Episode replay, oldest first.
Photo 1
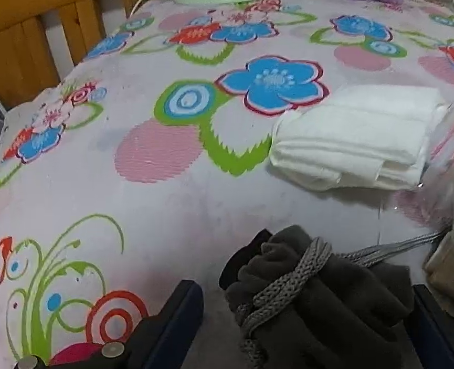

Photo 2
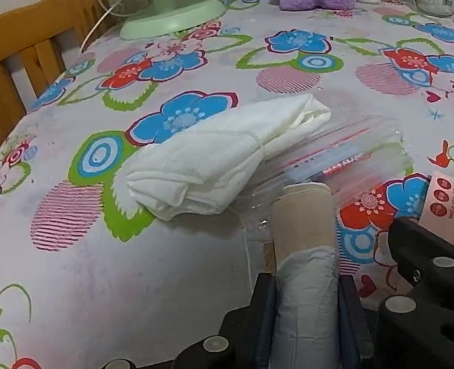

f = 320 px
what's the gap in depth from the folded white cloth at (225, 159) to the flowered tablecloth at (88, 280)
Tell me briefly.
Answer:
Roughly 21 mm farther from the camera.
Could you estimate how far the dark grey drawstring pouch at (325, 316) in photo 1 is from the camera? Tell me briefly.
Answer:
Around 80 mm.
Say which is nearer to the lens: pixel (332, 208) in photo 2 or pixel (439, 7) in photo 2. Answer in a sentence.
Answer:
Pixel (332, 208) in photo 2 is nearer the lens.
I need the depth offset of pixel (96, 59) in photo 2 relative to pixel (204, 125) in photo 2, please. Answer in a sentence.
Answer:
That's about 251 mm.
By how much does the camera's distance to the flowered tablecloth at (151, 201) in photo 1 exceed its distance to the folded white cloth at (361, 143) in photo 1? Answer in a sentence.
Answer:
That's about 42 mm.
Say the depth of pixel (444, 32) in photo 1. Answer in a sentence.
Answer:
The camera is 327 mm from pixel (444, 32) in photo 1.
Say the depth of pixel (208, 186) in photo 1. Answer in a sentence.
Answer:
Pixel (208, 186) in photo 1 sits about 166 mm away.
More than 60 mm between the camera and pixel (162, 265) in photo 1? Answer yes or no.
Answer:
yes
